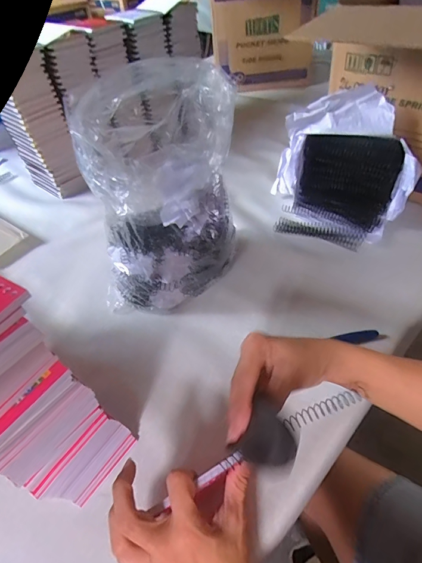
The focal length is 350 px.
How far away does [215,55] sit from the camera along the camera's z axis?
1070mm

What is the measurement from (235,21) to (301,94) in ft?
0.906

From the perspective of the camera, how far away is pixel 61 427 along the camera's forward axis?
286 mm

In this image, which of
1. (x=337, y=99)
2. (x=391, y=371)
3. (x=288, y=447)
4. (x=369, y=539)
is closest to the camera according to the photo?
(x=288, y=447)

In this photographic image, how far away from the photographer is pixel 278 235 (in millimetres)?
620

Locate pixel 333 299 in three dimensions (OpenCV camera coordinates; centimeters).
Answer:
(17.9, 2.6, 50.9)

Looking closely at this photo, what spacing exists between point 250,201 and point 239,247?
160mm

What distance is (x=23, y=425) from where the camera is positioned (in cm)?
24.5

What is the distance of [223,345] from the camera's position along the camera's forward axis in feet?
1.564

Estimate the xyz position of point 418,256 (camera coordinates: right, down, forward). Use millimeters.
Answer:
(330, -39, 554)

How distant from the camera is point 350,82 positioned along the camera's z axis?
59.9 cm

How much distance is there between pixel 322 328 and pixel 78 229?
490 millimetres

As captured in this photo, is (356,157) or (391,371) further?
(356,157)

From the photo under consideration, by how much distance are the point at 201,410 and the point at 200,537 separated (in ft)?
0.517

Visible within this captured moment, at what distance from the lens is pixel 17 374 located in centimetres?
23.7

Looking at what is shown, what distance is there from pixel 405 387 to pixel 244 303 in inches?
9.55

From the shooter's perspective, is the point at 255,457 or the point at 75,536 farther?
the point at 75,536

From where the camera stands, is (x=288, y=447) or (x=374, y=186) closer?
(x=288, y=447)

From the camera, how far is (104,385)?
0.454 m

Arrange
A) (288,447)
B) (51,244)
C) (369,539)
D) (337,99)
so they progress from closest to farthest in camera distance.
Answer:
(288,447)
(369,539)
(337,99)
(51,244)

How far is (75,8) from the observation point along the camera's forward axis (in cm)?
145.5

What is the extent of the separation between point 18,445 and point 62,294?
13.93 inches

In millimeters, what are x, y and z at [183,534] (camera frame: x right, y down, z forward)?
(-21, 188, 259)
